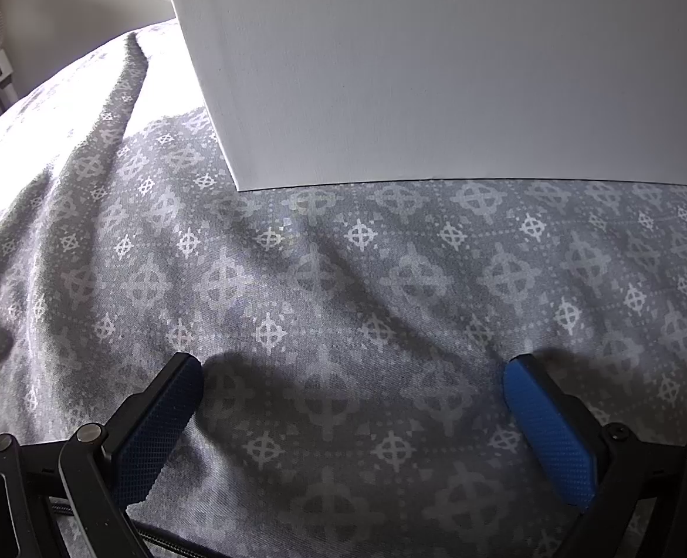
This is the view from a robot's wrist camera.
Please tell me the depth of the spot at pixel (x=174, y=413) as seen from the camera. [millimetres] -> Along the camera's viewing axis, the spot at pixel (x=174, y=413) is 82 mm out.
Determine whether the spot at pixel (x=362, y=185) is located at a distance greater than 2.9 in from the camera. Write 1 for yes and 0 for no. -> 1
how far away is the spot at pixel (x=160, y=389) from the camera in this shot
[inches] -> The spot at pixel (x=160, y=389) has a depth from the camera of 3.1 in.
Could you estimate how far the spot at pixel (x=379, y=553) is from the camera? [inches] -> The spot at pixel (x=379, y=553) lies at roughly 3.2 in from the camera.
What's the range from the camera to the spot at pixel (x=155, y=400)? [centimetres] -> The distance from the camera to the spot at pixel (x=155, y=400) is 7.5 cm.
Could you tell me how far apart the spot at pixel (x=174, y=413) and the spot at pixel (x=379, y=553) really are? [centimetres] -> distance from the spot at pixel (x=174, y=413) to the spot at pixel (x=379, y=553) is roughly 7.0 cm
